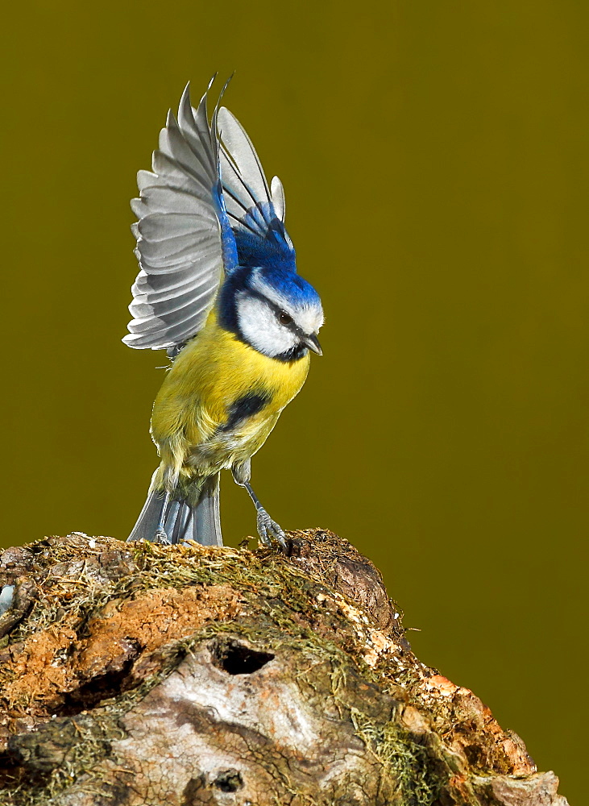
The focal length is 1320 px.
Grasp planning: width of the blue tit located at column 213, row 320? [millimetres]
approx. 47 mm
depth of the blue tit located at column 213, row 320
[millimetres]
approx. 335 mm
Need the blue tit located at column 213, row 320's length. [millimetres]
approx. 113 mm
